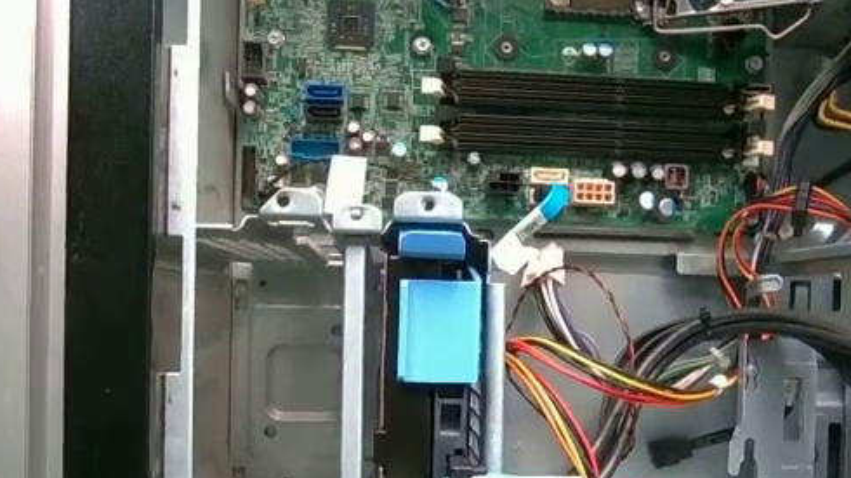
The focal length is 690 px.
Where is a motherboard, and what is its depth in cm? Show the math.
Pixel: (452, 35)
Edge pixels: (240, 61), (765, 61)
Apparent size = 765 - 240 = 525 px
True size ≈ 24.1 cm
Depth = focal length × true size / apparent size = 690 × 24.1 / 525 = 31.7 cm
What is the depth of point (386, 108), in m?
0.310
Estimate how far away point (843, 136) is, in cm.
33.5
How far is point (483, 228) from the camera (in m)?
0.324
